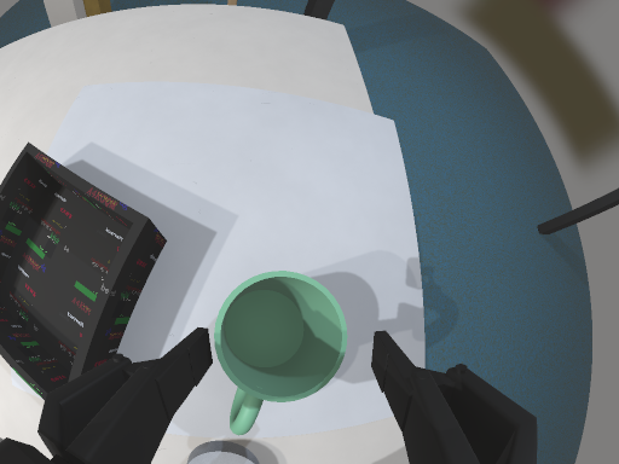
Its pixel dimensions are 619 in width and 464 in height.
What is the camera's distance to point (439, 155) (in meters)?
1.468

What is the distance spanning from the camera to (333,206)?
239 mm

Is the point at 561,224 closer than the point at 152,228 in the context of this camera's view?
No

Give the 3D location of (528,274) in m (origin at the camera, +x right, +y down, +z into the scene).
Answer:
(1.705, 0.334, 1.466)

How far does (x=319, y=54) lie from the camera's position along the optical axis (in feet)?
1.038

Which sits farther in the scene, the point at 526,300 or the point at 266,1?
the point at 266,1

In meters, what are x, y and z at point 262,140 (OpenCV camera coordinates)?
(-0.046, -0.090, 0.239)

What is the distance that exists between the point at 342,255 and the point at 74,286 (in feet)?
0.779

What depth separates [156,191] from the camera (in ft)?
0.634

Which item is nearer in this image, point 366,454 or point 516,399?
point 366,454

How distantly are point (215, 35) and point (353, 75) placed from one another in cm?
21.0

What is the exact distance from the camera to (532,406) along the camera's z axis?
3.723 ft

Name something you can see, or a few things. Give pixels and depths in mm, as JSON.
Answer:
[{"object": "mug", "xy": [278, 341], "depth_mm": 184}, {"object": "bin", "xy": [67, 271], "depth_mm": 145}]

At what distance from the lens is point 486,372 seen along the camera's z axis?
1089 millimetres

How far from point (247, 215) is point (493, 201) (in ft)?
6.382

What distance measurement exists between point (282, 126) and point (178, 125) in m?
0.108

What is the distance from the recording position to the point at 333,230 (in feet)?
0.757

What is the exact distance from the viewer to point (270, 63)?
28.1 cm
